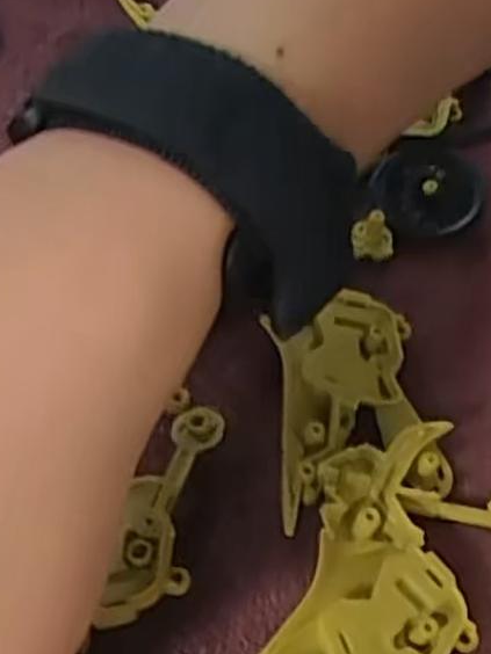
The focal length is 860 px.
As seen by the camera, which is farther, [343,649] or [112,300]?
[343,649]

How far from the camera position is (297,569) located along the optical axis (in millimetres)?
217

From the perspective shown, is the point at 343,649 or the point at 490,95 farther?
the point at 490,95

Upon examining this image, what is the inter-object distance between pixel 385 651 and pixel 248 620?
0.034 m

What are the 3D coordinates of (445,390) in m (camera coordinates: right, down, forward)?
(0.058, 0.019, 0.249)

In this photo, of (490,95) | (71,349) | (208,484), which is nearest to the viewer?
(71,349)

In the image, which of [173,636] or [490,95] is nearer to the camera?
[173,636]

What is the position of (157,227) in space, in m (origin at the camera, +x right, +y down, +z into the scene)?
(-0.014, -0.015, 0.135)

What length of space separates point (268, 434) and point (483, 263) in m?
0.099

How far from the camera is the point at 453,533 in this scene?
8.76 inches

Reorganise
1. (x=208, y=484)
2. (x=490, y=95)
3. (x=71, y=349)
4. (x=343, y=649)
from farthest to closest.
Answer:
(x=490, y=95)
(x=208, y=484)
(x=343, y=649)
(x=71, y=349)

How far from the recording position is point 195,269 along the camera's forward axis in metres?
0.137

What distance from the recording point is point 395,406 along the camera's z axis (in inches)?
9.43

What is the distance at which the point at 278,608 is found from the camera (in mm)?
211

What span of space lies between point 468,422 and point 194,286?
0.133m

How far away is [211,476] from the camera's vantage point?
234mm

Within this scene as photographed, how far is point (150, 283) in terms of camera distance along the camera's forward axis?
13.4cm

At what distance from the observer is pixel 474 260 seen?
11.18 inches

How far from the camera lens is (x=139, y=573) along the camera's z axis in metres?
0.202

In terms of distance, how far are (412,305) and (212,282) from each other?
143 mm

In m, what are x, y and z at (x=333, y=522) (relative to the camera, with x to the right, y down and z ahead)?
(0.022, 0.049, 0.213)

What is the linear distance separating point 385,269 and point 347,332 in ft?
0.110

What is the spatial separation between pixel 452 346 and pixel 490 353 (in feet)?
0.039
